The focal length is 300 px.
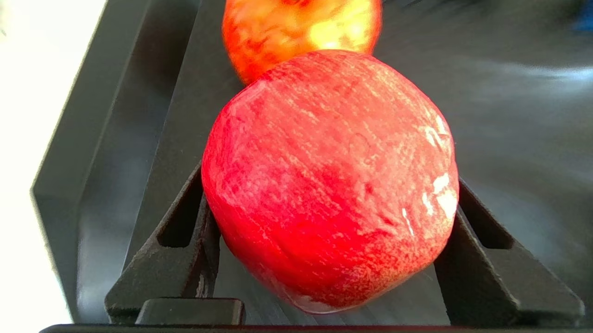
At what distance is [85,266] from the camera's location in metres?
0.15

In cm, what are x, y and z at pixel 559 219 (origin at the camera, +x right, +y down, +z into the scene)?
(14.0, 3.1, 16.1)

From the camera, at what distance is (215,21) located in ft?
0.70

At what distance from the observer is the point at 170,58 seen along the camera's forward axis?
0.20 metres

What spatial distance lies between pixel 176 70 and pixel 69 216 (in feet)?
0.36

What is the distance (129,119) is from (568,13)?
27.7 cm

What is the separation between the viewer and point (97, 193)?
15.6cm

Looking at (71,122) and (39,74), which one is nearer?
(71,122)

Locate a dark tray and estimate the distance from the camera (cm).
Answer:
[83,152], 15.5 cm

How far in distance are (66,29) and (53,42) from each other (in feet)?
0.04

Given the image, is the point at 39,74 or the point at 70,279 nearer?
the point at 70,279

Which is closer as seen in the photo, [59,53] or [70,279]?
[70,279]

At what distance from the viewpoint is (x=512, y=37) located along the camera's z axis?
0.621 feet

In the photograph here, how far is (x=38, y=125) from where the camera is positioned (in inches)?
8.15

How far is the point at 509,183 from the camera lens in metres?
0.17

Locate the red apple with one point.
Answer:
(324, 152)

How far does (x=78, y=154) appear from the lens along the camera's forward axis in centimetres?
15.5

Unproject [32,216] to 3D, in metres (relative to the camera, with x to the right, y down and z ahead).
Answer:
(-0.169, 0.034, 0.189)

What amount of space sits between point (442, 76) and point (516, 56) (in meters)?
0.05
